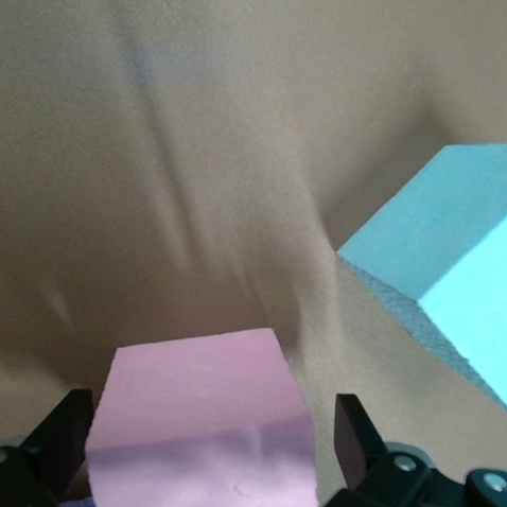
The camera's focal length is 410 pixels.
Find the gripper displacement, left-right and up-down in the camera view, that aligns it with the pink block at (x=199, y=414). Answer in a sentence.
For a straight-on approach to the pink block at (x=199, y=414), shift the end effector 0.1 centimetres to the left and 2.2 centimetres up.
